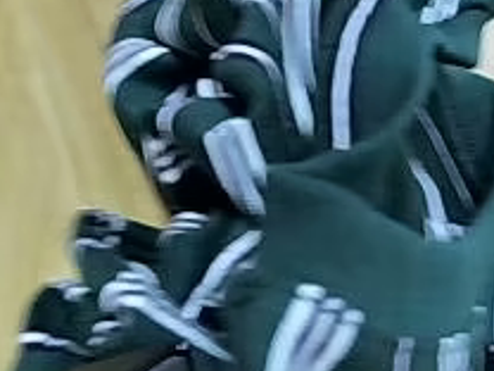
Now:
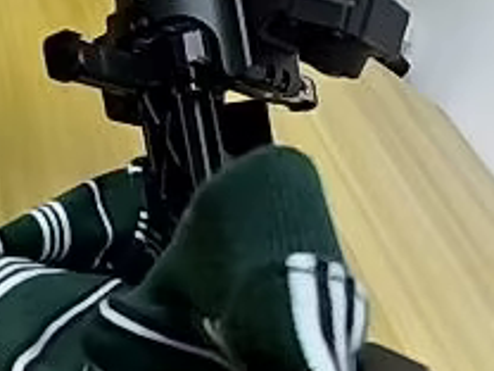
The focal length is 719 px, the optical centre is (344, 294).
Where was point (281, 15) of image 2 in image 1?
out of view
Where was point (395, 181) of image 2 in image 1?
out of view
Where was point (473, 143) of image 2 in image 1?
out of view
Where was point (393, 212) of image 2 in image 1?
out of view
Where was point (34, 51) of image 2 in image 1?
out of view
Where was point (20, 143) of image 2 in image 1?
out of view
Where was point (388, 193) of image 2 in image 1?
out of view
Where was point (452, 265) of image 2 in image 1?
out of view
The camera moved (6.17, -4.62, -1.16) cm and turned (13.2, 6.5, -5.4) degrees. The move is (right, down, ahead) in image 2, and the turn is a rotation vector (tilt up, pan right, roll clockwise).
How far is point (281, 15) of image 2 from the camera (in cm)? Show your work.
Match in image 1: out of view, so can't triangulate
Estimated depth ≈ 22.1 cm
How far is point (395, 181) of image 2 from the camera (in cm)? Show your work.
Match in image 1: out of view, so can't triangulate
Estimated depth ≈ 72.0 cm
